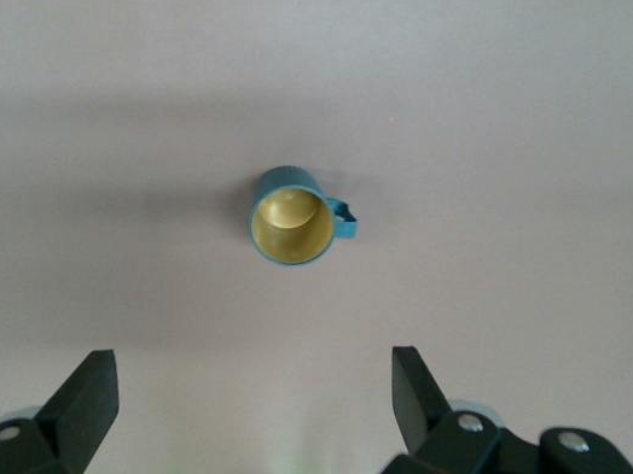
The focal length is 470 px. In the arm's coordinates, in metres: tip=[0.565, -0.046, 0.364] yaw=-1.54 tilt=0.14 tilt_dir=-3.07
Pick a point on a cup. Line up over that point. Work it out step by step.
Cup: at (297, 221)
Spot straight below the gripper: (270, 158)
Offset right in the image: about 0.030 m
Offset up in the image: about -0.073 m
Image right, in the arm's axes = (cos(yaw), sin(yaw)) = (cos(-1.54), sin(-1.54)) = (0.031, -1.000)
Image up, in the arm's axes = (-sin(yaw), cos(yaw)) = (1.000, 0.031)
Move = offset right * image right + offset up * image up = 0.030 * (0.031, -1.000) + (-0.073) * (1.000, 0.031) = (-0.072, -0.032) m
Goal = tip + move = (0.565, -0.046) + (-0.072, -0.032) = (0.493, -0.078) m
Length of the move = sqrt((-0.072)^2 + (-0.032)^2) = 0.079 m
Lined up before moving (within 0.02 m)? 0.079 >= 0.02, so no
